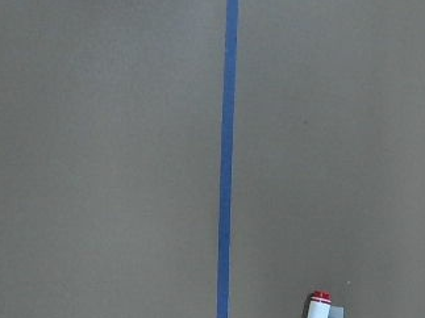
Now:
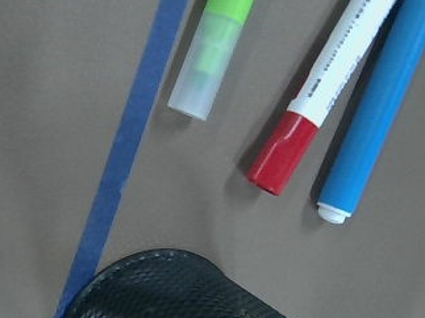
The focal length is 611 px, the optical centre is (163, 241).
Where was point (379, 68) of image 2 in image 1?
out of view
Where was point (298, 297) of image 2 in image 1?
out of view
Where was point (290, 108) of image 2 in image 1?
out of view
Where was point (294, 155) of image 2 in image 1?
out of view
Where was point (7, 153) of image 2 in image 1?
out of view
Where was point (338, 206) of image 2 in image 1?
out of view
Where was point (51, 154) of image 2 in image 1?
out of view
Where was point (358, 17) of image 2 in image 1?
out of view
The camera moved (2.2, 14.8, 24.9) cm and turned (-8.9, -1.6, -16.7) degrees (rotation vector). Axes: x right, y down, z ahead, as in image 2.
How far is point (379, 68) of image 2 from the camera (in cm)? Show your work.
Same point in image 1: out of view, so can't triangulate
Depth by eye ≈ 25.0 cm
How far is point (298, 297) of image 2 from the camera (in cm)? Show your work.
Same point in image 1: out of view, so can't triangulate
Depth by eye ≈ 27.8 cm
